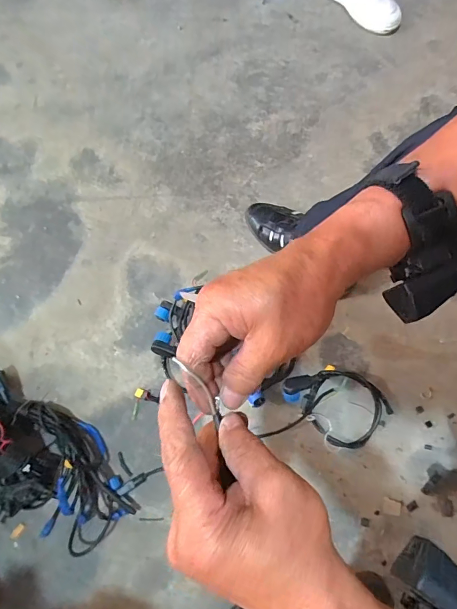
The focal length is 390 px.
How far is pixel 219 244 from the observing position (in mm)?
808

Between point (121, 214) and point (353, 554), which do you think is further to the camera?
point (121, 214)

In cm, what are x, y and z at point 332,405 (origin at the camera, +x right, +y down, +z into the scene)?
(19.5, 18.8, 71.2)

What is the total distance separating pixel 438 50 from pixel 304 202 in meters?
0.52

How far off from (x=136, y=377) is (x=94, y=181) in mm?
441

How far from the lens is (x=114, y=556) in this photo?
27.00 inches

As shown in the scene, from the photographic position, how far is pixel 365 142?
83.2 centimetres

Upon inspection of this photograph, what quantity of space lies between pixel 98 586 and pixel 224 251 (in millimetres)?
631

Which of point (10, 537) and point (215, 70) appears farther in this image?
point (215, 70)

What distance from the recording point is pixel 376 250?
0.802ft

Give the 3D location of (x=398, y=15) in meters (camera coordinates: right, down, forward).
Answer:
(0.392, -0.669, 0.852)

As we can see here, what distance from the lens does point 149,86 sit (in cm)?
93.2

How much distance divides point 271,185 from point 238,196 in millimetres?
76

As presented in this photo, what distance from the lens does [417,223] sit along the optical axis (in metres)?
0.24

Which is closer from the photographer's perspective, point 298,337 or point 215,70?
point 298,337

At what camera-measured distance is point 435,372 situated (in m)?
0.71

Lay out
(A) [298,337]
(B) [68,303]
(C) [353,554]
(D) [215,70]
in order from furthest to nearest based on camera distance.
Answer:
(D) [215,70] → (B) [68,303] → (C) [353,554] → (A) [298,337]

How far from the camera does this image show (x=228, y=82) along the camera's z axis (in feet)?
2.91

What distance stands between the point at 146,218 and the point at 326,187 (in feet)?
1.29

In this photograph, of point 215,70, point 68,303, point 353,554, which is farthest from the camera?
point 215,70

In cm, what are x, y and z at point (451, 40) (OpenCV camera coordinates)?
(53.1, -62.9, 87.2)

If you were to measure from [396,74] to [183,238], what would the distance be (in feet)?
2.05

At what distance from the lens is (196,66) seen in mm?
899
